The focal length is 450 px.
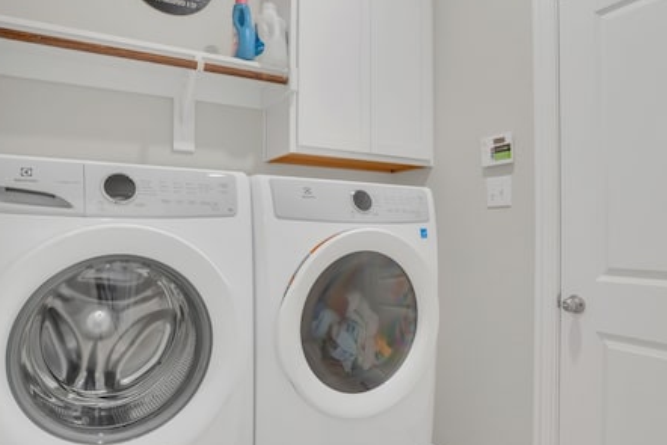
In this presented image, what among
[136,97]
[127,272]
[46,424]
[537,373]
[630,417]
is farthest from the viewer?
[136,97]

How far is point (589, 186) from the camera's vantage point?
1.43 metres

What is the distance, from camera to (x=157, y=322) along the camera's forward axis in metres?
1.11

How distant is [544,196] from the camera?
1.55 meters

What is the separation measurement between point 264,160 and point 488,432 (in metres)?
1.47

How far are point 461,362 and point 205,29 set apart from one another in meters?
1.79

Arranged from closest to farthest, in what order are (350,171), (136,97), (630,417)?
(630,417) → (136,97) → (350,171)

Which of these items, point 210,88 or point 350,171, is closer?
point 210,88

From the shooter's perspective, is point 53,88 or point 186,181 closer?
point 186,181

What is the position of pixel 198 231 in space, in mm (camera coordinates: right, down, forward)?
(-315, 22, 1062)

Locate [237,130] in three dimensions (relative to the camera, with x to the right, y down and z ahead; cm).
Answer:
(-42, -41, 203)

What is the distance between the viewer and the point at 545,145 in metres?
1.55

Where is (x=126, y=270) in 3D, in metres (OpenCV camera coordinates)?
(-0.49, 0.12, 1.07)

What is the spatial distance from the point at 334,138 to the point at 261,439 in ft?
3.80

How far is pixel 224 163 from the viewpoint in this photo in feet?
6.55

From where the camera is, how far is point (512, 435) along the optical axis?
1641 mm

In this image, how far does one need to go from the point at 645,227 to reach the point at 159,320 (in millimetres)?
1365

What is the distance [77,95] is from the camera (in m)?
1.74

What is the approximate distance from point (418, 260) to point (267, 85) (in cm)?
104

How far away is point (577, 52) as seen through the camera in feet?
4.85

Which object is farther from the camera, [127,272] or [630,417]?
[630,417]

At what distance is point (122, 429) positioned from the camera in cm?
99

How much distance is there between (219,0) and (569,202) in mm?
1652
